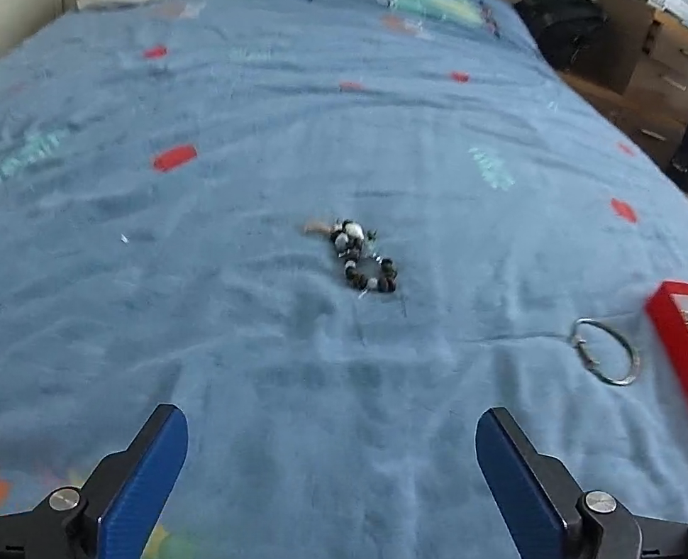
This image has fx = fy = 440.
What's the depth to the surface at (237, 286)? No need to be exact. Answer: 12 in.
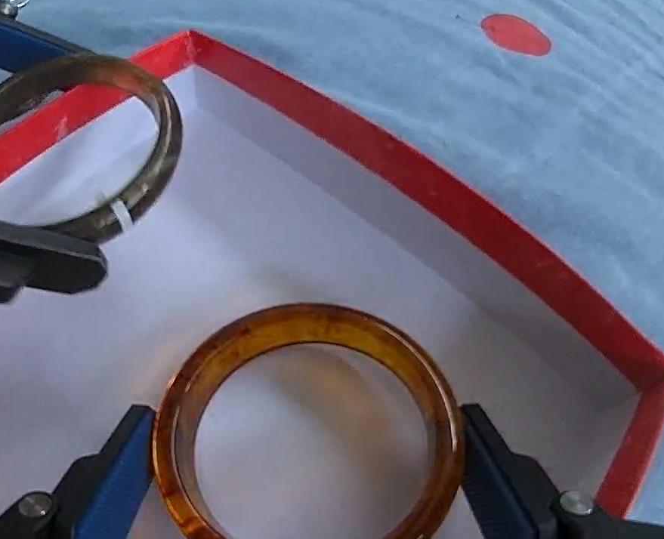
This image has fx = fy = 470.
What's the depth to the surface at (396, 105)? No need to be exact. Answer: 7 in.
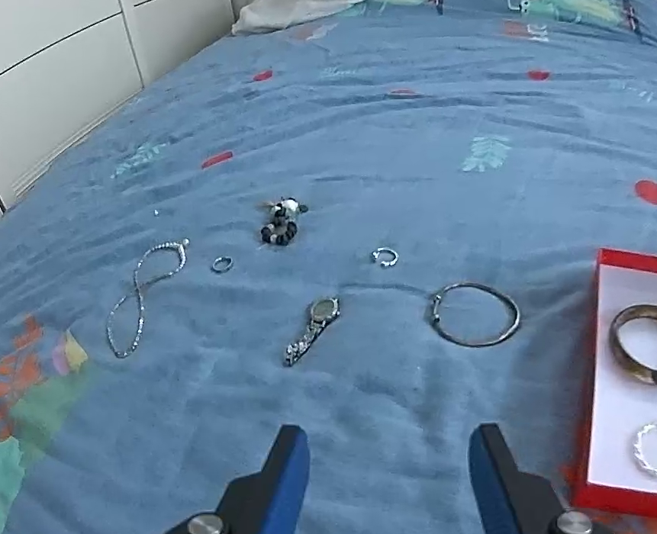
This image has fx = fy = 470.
What's the depth to the surface at (142, 48)? No need to be exact. Answer: 58 in.
